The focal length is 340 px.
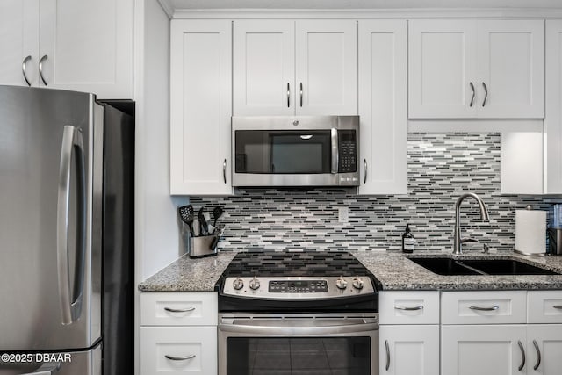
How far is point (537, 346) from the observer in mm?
1675

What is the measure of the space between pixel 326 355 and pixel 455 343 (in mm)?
639

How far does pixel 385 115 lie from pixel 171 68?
4.36 ft

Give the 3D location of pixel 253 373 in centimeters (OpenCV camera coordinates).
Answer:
(-13, 89, 163)

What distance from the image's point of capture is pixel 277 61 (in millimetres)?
2074

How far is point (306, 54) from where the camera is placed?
2068 mm

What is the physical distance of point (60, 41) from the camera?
1695mm

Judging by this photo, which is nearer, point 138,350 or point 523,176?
point 138,350

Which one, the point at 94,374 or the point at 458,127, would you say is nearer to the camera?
the point at 94,374

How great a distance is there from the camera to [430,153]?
7.82ft

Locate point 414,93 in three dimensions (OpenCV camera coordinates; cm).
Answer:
(81, -57, 207)

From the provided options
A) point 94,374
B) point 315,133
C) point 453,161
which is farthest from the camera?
point 453,161

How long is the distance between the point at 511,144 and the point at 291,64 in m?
1.55

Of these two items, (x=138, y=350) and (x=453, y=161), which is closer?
(x=138, y=350)

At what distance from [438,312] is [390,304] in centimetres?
24

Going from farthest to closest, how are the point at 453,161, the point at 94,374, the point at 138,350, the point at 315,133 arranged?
1. the point at 453,161
2. the point at 315,133
3. the point at 138,350
4. the point at 94,374

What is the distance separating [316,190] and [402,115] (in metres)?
0.75

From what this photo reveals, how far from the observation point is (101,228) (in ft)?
4.68

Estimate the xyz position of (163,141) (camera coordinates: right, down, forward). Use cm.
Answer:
(-68, -27, 198)

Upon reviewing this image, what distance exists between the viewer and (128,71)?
5.55 feet

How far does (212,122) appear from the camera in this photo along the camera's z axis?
207cm

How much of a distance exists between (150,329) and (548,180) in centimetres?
242

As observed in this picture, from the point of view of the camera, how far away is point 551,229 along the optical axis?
226 centimetres
